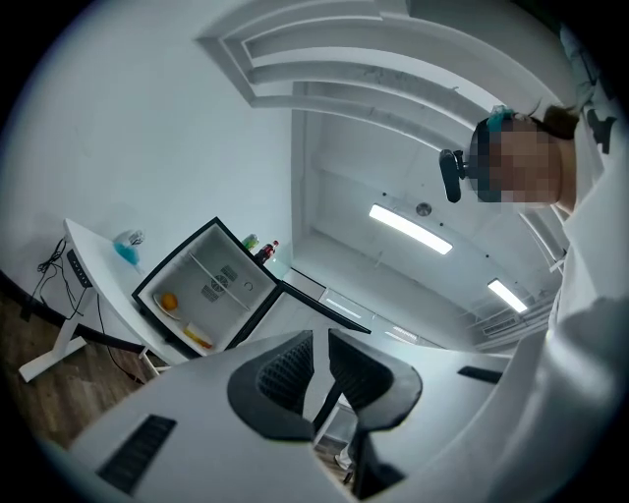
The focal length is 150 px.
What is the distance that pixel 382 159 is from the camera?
168.5 cm

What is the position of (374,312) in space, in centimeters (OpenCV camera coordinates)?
(113.2, 114.5, 258.9)

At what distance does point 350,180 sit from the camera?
215.6 centimetres

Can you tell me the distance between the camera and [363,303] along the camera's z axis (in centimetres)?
268.7

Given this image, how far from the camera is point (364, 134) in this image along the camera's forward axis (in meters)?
1.574

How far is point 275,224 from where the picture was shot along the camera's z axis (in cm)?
199.3

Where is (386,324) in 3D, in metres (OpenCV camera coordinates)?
(1.386, 1.400, 2.550)

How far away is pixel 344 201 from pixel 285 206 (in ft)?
3.537

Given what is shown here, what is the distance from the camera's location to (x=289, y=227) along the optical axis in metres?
2.381

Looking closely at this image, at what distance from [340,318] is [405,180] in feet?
6.700

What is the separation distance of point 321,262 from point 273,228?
4.577 ft

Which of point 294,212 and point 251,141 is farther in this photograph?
point 294,212

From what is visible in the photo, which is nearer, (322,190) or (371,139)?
(371,139)

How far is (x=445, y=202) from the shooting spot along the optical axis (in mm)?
1586

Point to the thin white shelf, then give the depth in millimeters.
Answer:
[215,280], 651 millimeters

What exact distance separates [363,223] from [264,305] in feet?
7.954

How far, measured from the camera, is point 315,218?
3.114 m

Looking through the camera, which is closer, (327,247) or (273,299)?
(273,299)
